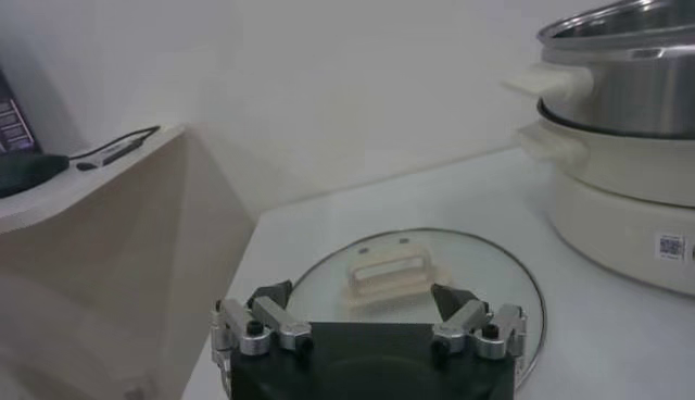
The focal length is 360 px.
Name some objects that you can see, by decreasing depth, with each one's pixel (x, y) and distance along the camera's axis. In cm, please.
- black box: [16, 135]; 57.3 cm
- black computer mouse: [19, 172]; 42.2 cm
- glass pot lid: [384, 277]; 36.6 cm
- white electric cooker: [613, 86]; 26.5 cm
- stainless steel steamer pot: [623, 67]; 25.2 cm

